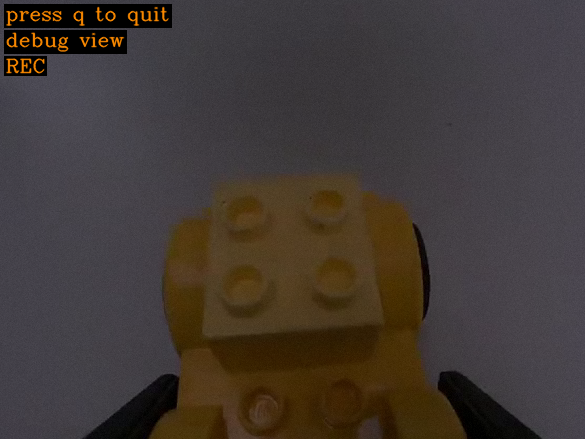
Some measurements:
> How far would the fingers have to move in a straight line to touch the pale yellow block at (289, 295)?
3.4 cm
